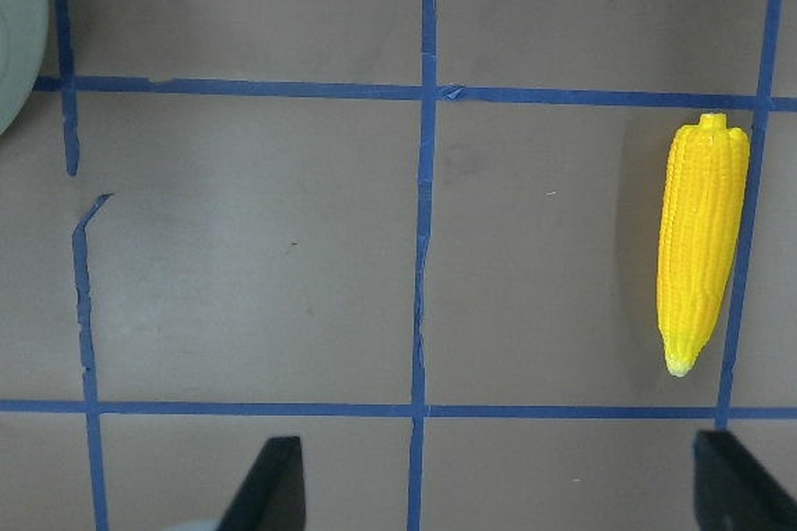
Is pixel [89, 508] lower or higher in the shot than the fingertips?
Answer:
lower
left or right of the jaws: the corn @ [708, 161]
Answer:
right
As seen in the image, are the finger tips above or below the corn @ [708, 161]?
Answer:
below
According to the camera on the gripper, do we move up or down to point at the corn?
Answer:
up
